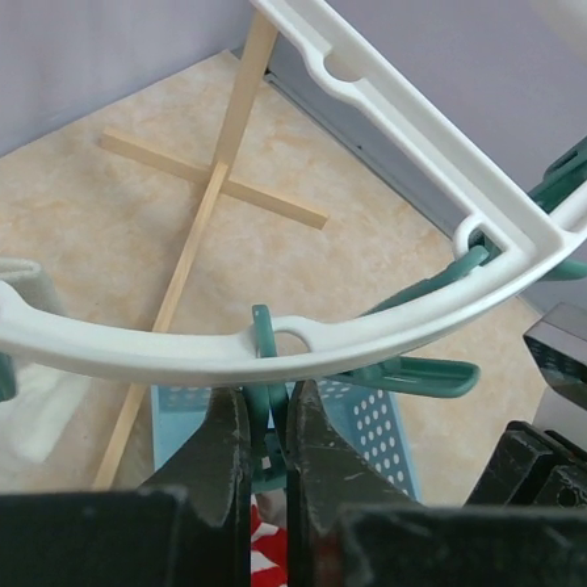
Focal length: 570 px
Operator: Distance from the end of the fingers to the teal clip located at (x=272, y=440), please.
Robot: Distance is 2.7 cm.
